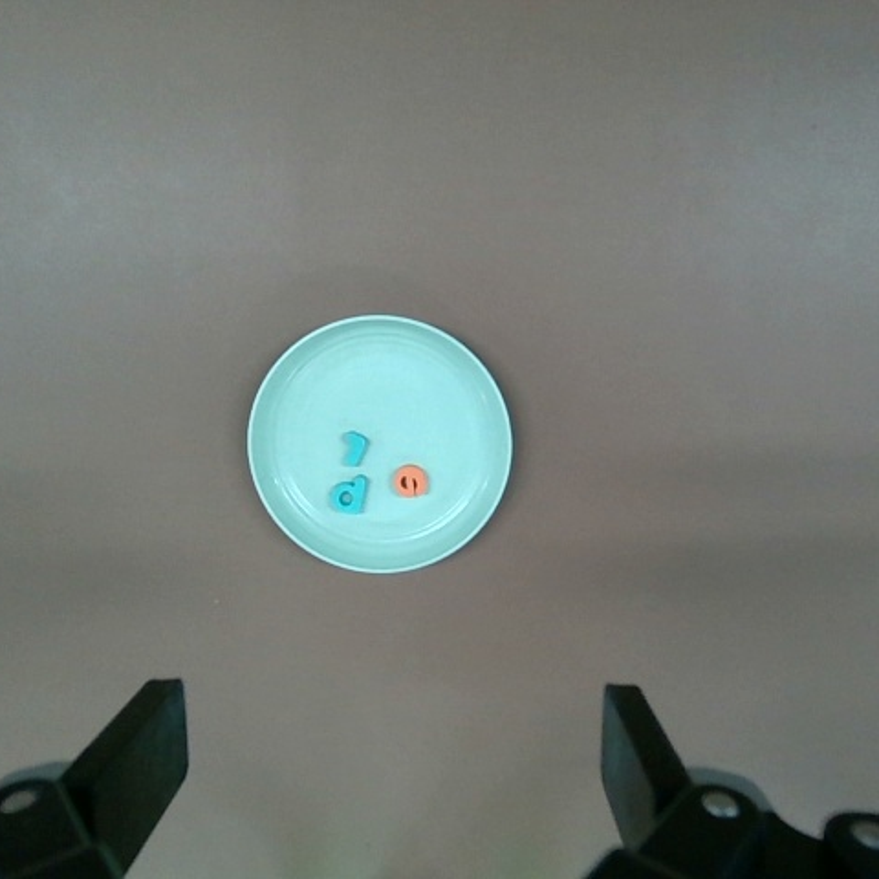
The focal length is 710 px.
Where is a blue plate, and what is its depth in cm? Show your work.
Pixel: (389, 379)
Endpoints: (248, 444), (511, 444)
Apparent size = 511 - 248 = 263 px
Real size ~ 19.9 cm
Depth = focal length * real size / apparent size = 710 * 19.9 / 263 = 53.7 cm
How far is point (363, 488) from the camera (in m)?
0.556
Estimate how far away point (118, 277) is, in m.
0.532
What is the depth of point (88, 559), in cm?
57.9
